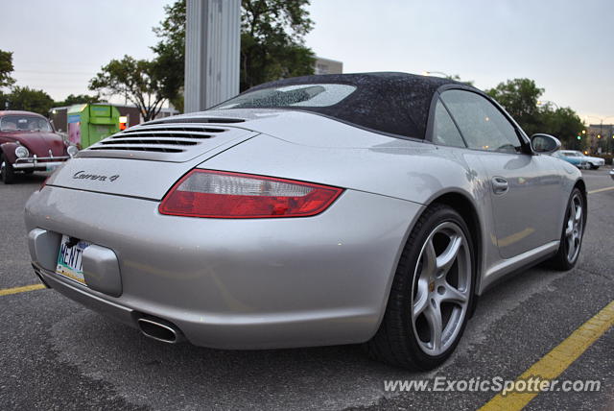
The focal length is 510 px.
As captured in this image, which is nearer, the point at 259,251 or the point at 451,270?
the point at 259,251

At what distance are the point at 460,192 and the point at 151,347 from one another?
5.25 ft

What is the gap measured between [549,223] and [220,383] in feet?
8.08

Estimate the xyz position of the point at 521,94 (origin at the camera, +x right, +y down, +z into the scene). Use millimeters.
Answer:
(28309, -14629, 67500)

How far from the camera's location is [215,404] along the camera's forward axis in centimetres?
190

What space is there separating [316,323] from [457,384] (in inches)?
29.2

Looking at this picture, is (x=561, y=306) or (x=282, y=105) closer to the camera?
(x=282, y=105)

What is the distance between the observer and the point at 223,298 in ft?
5.50

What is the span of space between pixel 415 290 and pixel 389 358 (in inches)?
11.8

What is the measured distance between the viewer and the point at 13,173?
10352mm

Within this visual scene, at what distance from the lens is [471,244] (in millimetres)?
2418

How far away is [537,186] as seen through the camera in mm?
3182

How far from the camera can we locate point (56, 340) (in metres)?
2.47

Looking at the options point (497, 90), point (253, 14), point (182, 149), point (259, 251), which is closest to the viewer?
point (259, 251)

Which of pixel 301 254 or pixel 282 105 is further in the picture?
pixel 282 105

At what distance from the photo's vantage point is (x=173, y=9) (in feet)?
103

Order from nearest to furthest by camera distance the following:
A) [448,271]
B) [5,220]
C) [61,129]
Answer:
[448,271] < [5,220] < [61,129]

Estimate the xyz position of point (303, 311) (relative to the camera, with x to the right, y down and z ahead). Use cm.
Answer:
(-1, 37, 177)

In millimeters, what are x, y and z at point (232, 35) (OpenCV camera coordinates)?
(-1601, -3666, 11008)

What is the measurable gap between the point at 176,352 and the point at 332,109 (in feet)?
4.30

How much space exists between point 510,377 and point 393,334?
599 millimetres

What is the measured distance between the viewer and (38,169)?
1043 centimetres

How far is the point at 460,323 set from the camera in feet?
7.79
